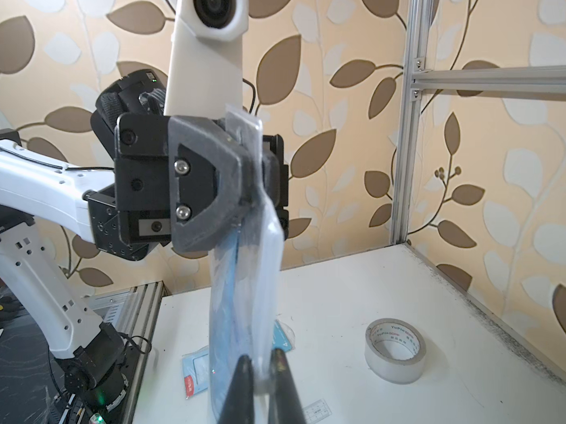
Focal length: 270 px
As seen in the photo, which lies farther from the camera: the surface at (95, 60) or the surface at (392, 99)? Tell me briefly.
That's the surface at (392, 99).
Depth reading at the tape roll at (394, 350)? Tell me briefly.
That's 52.1 centimetres.
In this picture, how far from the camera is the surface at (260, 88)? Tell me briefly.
Maybe 64.2 centimetres.
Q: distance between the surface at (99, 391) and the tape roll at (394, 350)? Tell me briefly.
It comes to 52.5 centimetres.
